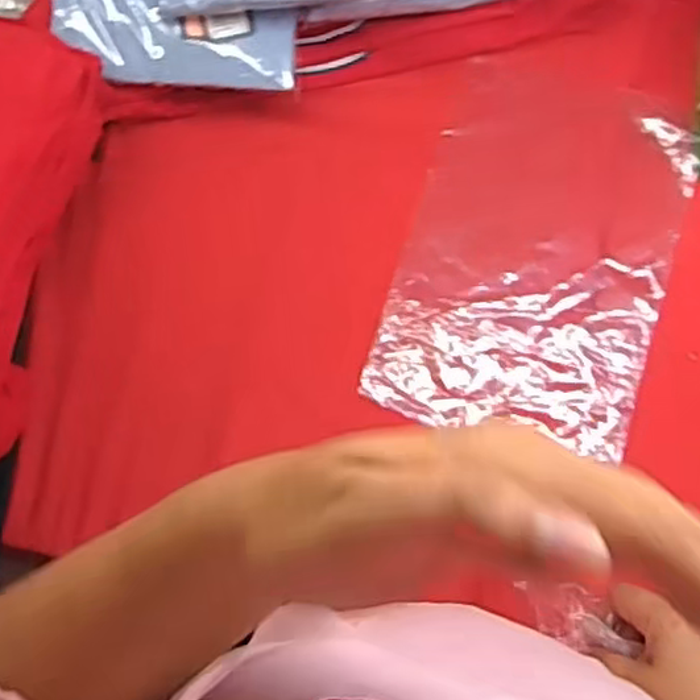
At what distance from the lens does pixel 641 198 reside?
0.752 metres

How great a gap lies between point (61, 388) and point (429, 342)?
327 mm

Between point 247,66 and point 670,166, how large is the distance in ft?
1.267

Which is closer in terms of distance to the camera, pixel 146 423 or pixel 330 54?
pixel 146 423

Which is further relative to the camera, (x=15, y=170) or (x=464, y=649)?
(x=15, y=170)

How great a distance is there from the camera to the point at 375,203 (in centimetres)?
75.0

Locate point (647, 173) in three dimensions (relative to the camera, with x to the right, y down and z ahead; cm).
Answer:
(26.6, -15.7, 75.8)

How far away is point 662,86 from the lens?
0.774 meters

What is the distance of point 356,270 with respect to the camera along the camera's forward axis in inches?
28.89

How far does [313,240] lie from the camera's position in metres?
0.736

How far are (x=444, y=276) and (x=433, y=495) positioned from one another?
22.19 inches

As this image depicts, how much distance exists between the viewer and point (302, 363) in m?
0.701

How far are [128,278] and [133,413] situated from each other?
12.3 cm

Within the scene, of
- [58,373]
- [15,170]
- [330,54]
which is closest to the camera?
[15,170]

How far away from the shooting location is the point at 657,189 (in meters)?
0.752

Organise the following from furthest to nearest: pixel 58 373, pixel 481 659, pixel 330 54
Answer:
pixel 330 54, pixel 58 373, pixel 481 659

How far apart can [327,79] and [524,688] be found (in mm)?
580

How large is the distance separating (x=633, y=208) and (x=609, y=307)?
9.5 cm

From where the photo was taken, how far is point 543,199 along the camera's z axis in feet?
2.493

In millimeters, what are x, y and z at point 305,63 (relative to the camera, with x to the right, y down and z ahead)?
(-43, -264, 764)

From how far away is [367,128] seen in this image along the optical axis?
76.8cm

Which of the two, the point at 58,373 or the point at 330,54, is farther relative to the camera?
the point at 330,54

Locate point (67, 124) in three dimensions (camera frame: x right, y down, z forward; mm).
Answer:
(-236, -187, 671)
